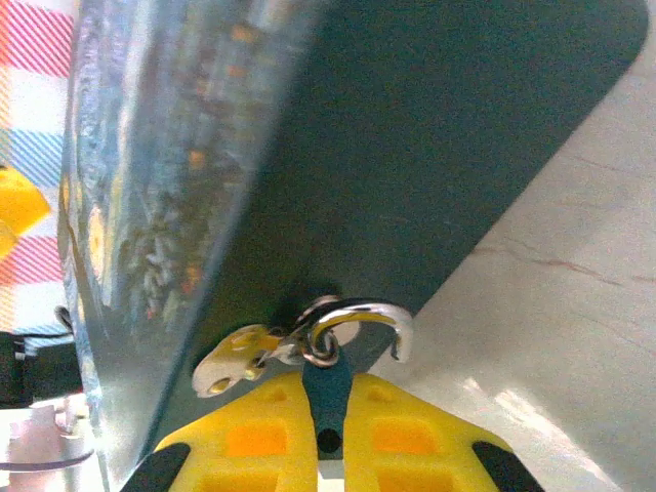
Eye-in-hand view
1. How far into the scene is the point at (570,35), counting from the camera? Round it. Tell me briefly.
Maybe 6 cm.
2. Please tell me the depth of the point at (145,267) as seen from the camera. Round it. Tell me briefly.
I'd estimate 9 cm.
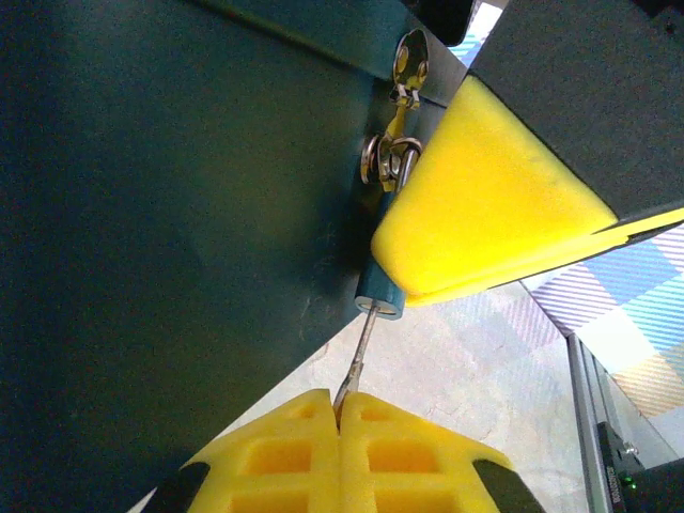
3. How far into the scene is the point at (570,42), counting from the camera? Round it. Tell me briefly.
Maybe 7 cm.
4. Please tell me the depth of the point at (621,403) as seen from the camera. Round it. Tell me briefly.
I'd estimate 59 cm.
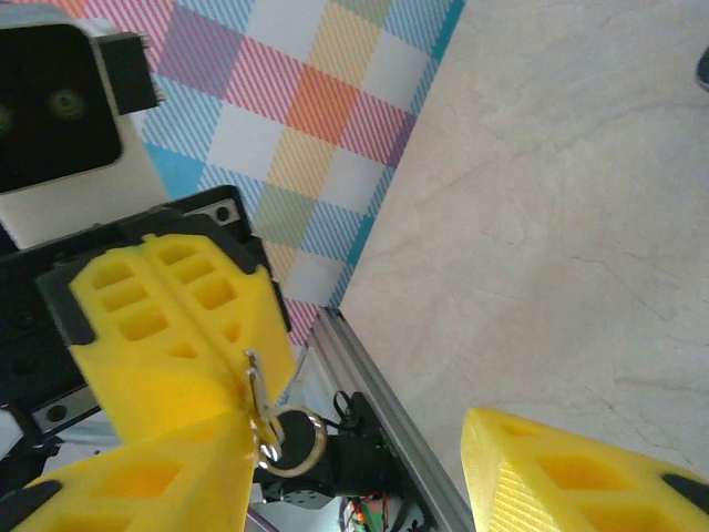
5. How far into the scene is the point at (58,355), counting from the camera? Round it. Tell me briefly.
Maybe 14 cm.
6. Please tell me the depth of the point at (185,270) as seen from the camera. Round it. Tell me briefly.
I'd estimate 12 cm.
